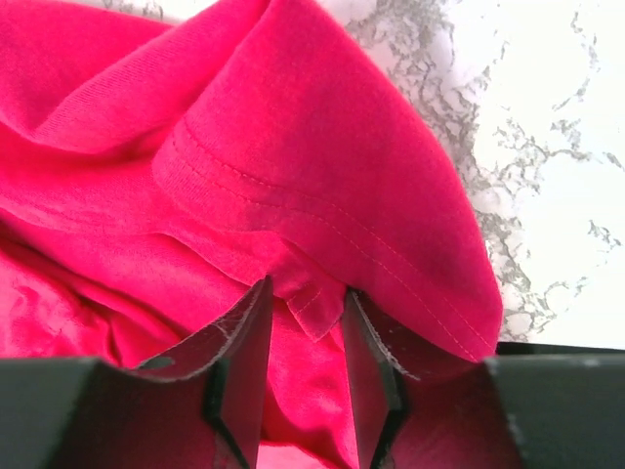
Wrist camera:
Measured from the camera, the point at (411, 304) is 13.8 centimeters away.
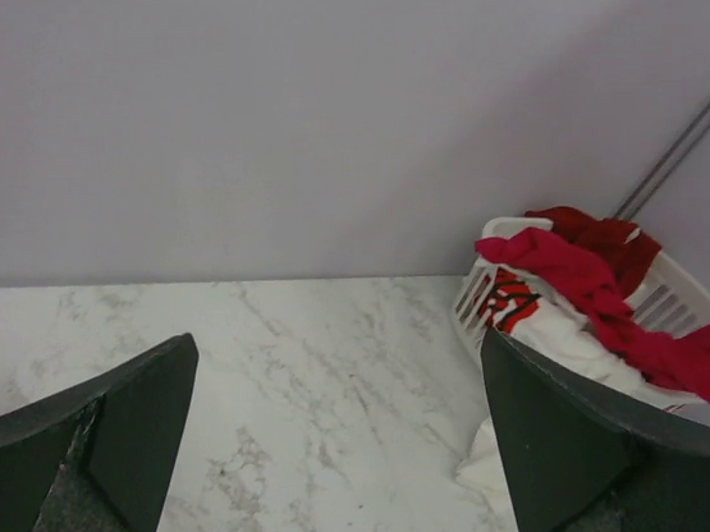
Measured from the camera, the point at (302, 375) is 60.7 centimeters away.
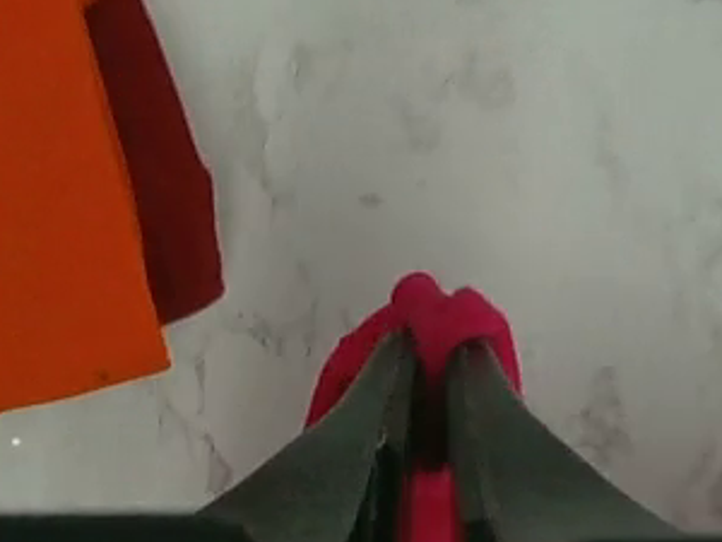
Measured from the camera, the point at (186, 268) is 36.9 centimeters away.
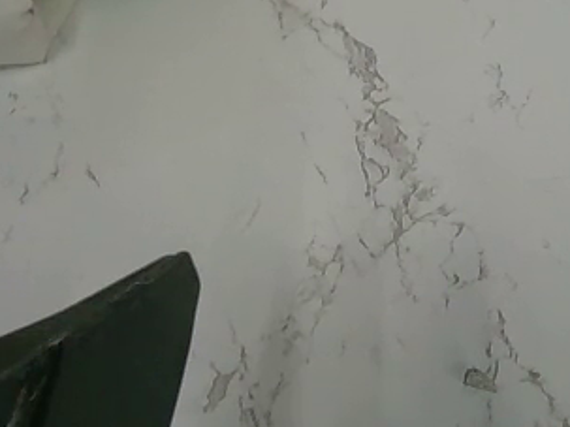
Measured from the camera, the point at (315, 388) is 21.0 centimeters away.
